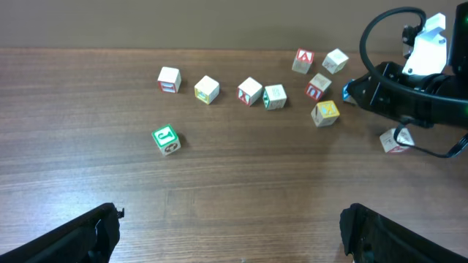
the green-faced cube located at <164, 136> width, estimated - 3.1 centimetres.
the white bird cube located at <207, 87> width - 3.7 centimetres.
the green-faced cube located at <164, 136> distance from viewpoint - 34.6 centimetres.
camera range to the white bird cube located at <207, 87> - 39.3 centimetres.
